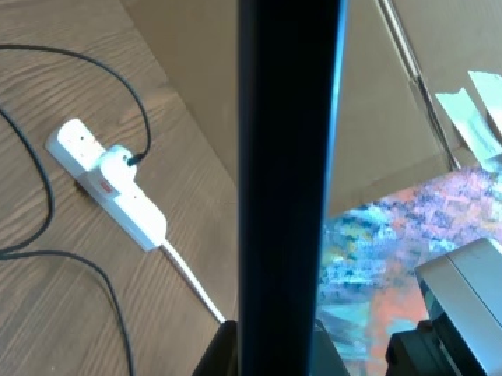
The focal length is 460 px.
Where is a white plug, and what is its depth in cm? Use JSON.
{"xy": [95, 164], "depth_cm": 56.5}
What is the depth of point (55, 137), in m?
0.54
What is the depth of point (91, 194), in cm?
58.4
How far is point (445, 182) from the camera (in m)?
0.99
